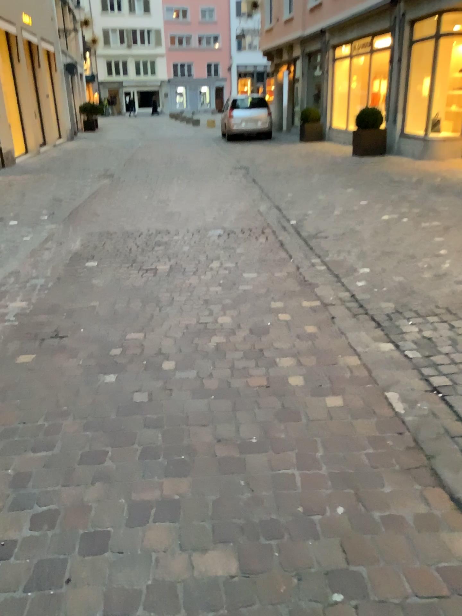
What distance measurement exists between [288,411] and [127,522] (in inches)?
35.0

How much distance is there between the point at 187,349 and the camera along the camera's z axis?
289 centimetres

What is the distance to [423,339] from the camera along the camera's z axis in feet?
9.59

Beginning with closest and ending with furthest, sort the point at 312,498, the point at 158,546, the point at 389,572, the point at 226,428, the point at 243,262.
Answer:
the point at 389,572, the point at 158,546, the point at 312,498, the point at 226,428, the point at 243,262

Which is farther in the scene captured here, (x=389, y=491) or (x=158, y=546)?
(x=389, y=491)

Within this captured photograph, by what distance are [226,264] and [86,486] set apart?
2846mm

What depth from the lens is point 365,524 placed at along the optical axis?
164 cm

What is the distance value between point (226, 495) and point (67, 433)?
0.79 meters

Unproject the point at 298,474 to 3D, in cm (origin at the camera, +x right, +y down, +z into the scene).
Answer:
(25, 64, 187)

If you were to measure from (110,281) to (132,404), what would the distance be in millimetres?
1942

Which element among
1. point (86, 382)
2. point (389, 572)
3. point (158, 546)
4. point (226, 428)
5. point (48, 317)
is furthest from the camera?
point (48, 317)

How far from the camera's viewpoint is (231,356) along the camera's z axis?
2.79m

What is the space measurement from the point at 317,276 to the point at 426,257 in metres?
1.06

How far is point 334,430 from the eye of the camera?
7.00 ft

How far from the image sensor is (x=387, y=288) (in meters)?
3.76

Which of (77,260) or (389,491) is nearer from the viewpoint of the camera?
(389,491)

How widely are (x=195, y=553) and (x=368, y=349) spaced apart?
1.68 m

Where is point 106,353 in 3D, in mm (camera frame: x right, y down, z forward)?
(-699, 296, 2855)

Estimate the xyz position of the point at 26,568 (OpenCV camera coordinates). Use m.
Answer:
(-0.61, 0.80, 1.51)

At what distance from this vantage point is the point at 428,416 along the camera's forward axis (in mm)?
2209

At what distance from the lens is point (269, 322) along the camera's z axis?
324 centimetres

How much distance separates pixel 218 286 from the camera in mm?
3918

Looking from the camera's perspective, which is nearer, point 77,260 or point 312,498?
point 312,498
